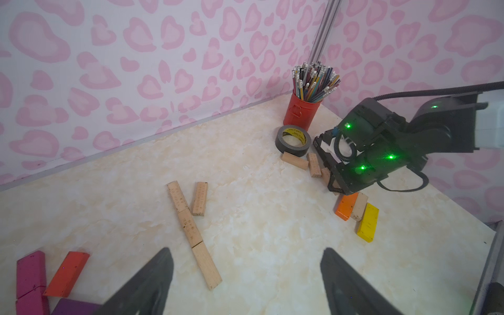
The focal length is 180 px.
Is the pale wood block at pixel (x=203, y=258) on the gripper's right or left side? Answer in a sentence. Answer: That's left.
whats the distance gripper tips -> the yellow block at pixel (x=366, y=230)
(Unit: centimetres) Tell me briefly. Answer: Roughly 42.0 centimeters.
How far across, left or right, is the orange block at pixel (x=62, y=283) from the jaws, in centimetres? Tell me briefly. Answer: Estimate: 29.9 centimeters left.
